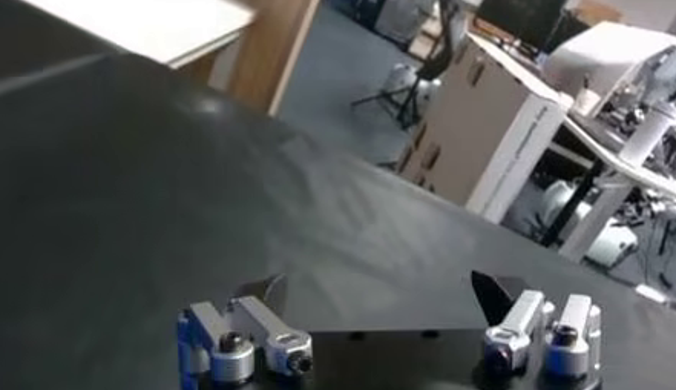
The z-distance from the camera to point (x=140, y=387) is 261 mm.
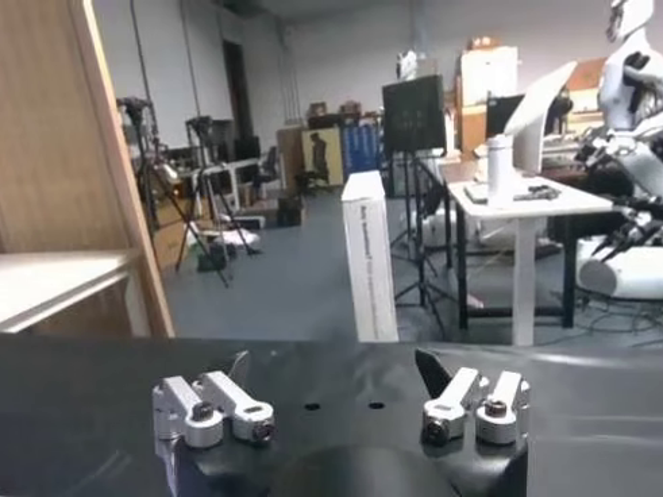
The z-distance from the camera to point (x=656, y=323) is 2182 mm.
